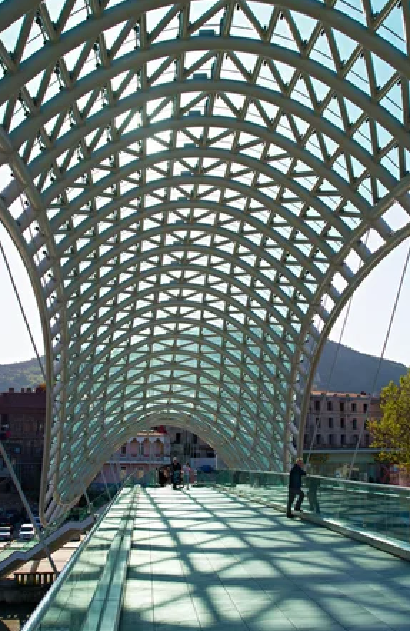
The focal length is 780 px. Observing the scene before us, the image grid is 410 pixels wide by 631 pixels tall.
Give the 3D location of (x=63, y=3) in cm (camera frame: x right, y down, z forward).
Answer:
(-397, -877, 2206)

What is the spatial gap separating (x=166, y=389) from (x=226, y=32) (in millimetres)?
50401

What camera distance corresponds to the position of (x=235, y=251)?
50658 millimetres

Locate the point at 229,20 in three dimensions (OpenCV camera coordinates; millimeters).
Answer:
(893, -10816, 28585)

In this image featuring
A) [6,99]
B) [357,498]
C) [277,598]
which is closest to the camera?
[277,598]

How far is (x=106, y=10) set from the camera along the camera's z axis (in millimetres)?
22758

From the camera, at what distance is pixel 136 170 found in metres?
36.8

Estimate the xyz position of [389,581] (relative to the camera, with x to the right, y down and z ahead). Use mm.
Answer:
(2855, 4129, 11976)

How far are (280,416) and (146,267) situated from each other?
1845cm

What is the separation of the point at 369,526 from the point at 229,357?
4787cm

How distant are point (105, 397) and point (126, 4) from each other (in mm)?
48094

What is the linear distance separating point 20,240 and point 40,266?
5724 mm

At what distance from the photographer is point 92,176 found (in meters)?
35.2

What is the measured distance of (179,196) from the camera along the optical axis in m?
44.3

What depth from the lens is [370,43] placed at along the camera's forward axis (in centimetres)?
2481

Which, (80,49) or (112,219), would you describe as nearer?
(80,49)

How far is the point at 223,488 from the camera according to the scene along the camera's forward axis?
42.8 metres

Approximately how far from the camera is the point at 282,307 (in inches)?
2122

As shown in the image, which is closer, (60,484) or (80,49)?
(80,49)

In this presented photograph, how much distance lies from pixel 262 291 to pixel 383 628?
4577 cm

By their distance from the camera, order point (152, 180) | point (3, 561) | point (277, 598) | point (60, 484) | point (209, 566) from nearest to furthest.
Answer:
point (277, 598)
point (209, 566)
point (152, 180)
point (3, 561)
point (60, 484)

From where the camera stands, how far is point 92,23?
880 inches

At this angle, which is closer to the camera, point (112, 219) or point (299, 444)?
point (112, 219)
